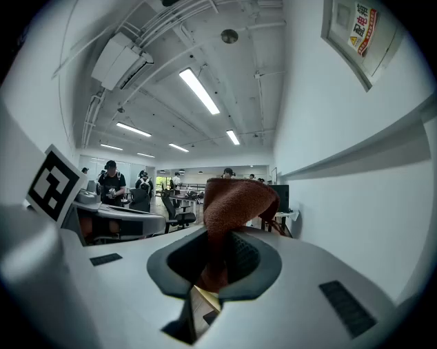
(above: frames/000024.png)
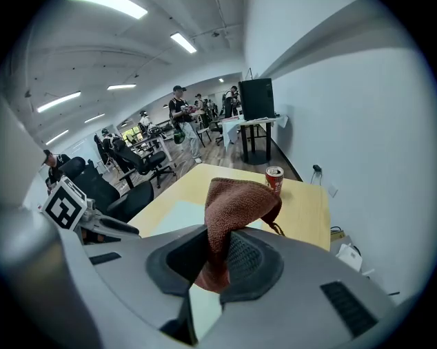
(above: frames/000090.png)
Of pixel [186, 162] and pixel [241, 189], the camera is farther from pixel [186, 162].
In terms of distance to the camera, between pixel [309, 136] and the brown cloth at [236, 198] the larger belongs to pixel [309, 136].
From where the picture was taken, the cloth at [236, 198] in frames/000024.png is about 0.3 ft away.
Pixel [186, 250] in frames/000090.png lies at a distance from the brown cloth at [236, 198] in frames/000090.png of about 0.2 ft.
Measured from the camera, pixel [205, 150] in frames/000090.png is 9.0 ft away.
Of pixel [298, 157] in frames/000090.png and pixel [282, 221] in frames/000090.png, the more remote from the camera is pixel [298, 157] in frames/000090.png.
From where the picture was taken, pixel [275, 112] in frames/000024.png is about 7.7 ft away.
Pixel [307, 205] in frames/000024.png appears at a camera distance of 4.4 ft.
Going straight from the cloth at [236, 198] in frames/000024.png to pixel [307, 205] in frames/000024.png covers 6.3 ft.
